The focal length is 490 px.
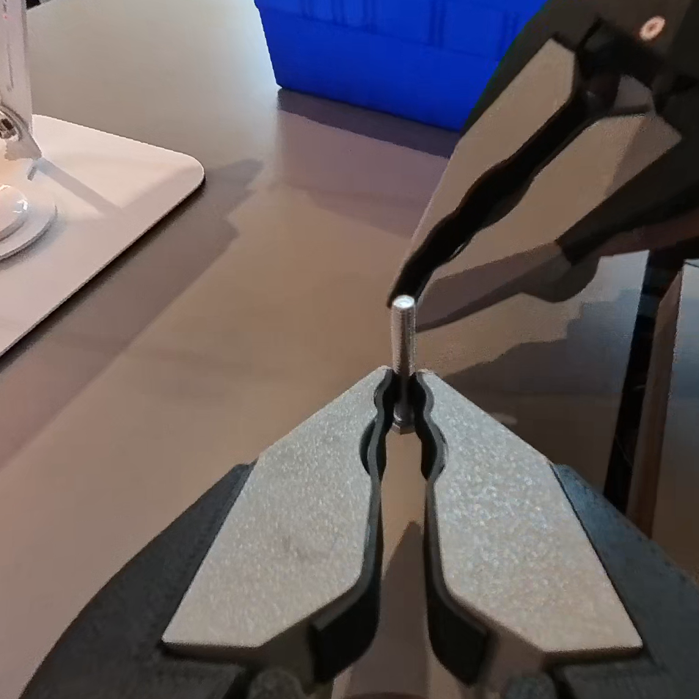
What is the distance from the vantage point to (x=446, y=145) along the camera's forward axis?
1.222 ft

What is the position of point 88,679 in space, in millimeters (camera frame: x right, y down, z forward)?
(-31, 41, 59)

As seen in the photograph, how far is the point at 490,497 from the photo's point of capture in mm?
82

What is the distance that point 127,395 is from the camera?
0.753 feet

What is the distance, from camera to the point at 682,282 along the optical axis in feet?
0.869

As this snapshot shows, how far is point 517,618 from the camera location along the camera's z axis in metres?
0.060

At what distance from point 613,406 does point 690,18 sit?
0.140 metres

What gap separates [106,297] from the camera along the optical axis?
0.274 metres

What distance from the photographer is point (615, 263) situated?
280 millimetres

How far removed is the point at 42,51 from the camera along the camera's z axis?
48.4 centimetres

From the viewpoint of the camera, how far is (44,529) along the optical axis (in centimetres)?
18.9

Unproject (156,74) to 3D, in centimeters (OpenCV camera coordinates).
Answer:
(-14.7, -21.2, 45.4)

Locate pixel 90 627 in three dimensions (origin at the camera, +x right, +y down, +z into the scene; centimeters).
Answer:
(-3.4, 3.8, 6.6)

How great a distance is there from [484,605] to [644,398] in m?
0.196
